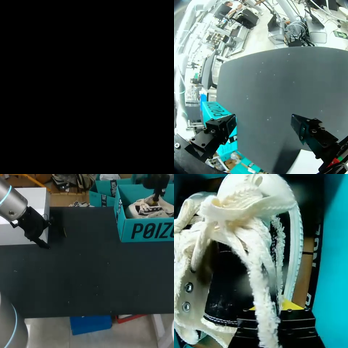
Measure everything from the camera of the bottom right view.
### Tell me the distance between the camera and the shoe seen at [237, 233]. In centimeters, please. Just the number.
8.3

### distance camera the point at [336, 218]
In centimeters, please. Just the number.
11.0

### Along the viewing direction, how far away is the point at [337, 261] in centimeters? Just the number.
10.7

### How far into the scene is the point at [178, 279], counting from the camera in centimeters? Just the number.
8.5

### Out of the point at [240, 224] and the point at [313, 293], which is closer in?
point at [240, 224]

